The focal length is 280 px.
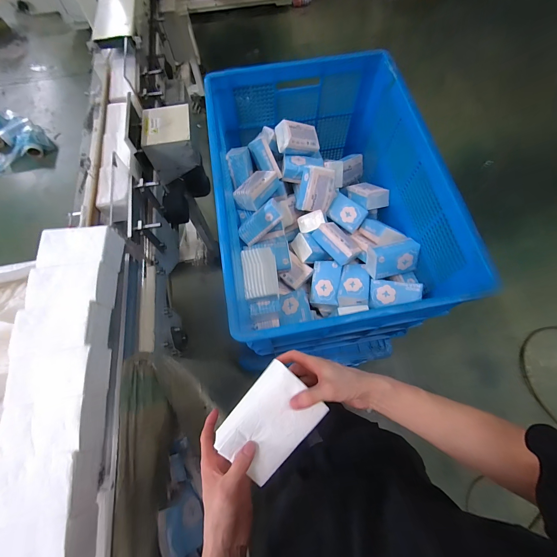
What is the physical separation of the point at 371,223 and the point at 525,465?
754 mm

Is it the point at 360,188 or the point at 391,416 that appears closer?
the point at 391,416

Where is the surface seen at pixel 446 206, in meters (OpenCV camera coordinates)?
(0.412, -0.177, 0.686)

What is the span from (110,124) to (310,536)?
1.192 metres

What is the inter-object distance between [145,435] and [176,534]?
0.219 meters

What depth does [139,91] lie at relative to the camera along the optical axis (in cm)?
100.4

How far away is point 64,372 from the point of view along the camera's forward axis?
1.619 ft

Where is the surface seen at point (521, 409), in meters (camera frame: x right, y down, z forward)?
(1.189, 0.641, 1.365)

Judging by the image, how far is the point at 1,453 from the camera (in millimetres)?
450

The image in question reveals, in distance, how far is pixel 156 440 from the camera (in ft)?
2.083

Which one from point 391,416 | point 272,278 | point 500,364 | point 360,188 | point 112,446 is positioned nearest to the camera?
point 391,416

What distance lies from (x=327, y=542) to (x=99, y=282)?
580mm

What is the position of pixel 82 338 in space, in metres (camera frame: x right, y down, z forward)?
(-0.364, 0.111, 0.517)

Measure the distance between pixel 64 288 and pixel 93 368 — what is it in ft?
0.590

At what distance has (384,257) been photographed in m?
0.820

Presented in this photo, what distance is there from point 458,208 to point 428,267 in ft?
0.676

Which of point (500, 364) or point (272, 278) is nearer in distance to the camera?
point (272, 278)

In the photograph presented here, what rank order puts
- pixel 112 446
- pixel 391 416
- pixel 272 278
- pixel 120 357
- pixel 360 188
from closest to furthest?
1. pixel 391 416
2. pixel 112 446
3. pixel 120 357
4. pixel 272 278
5. pixel 360 188

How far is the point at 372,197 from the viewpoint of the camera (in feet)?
3.091

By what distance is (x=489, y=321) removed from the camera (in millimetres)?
1457

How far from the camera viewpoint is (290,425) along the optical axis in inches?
15.18

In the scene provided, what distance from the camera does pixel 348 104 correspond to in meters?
1.018

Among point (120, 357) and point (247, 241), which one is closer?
point (120, 357)
